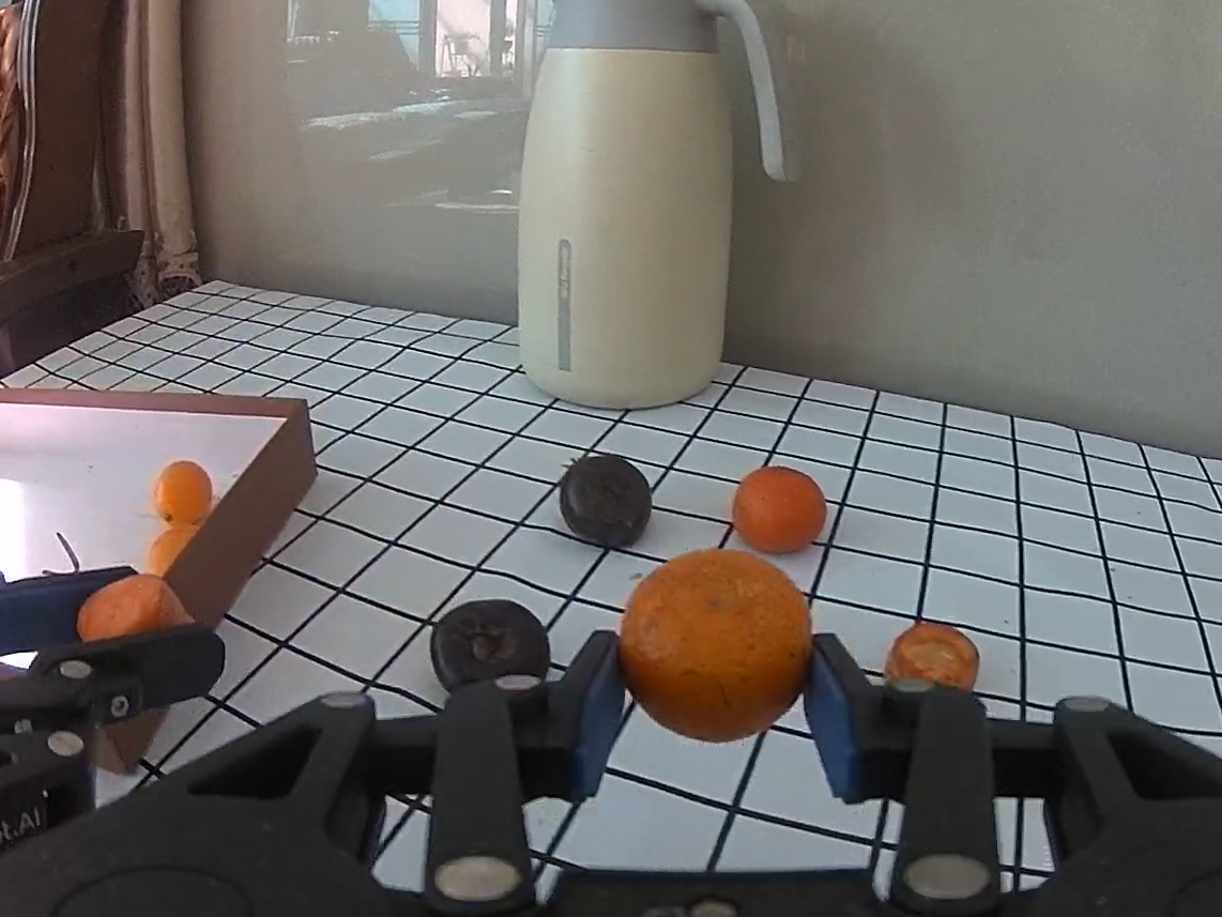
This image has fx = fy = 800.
Side to side, the width of the dark round fruit at pixel column 601, row 495 is about 4.1 cm.
The camera's distance to the orange fruit at pixel column 714, row 645 comes out to 13.0 cm.
The actual distance between the orange fruit at pixel column 714, row 645 and the dark round fruit at pixel column 601, row 495 is close to 22.9 cm.
